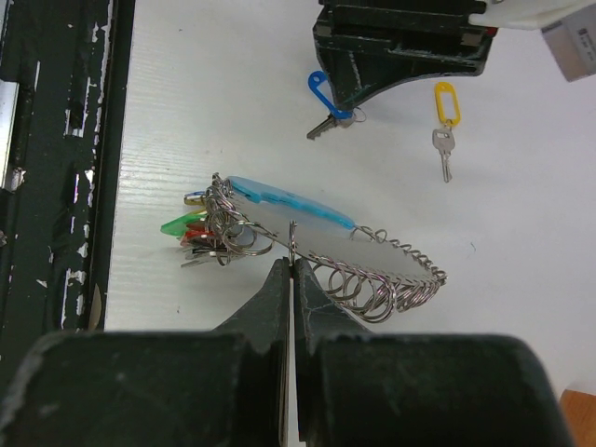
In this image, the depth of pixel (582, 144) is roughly 16.7 inches.
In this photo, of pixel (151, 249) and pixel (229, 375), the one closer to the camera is pixel (229, 375).
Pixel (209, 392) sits 1.2 inches from the camera.
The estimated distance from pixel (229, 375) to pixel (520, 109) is 18.2 inches.
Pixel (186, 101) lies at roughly 10.6 inches from the camera.
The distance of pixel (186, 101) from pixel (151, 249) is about 4.4 inches.
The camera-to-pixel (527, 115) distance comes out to 15.7 inches.
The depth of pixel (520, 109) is 15.6 inches.
